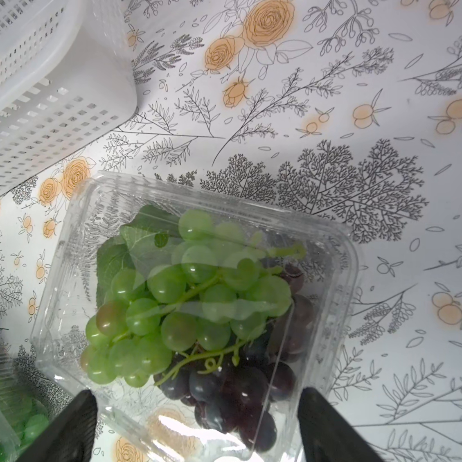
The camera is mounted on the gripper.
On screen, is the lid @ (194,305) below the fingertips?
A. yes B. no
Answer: B
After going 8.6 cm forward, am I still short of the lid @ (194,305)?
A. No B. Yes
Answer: A
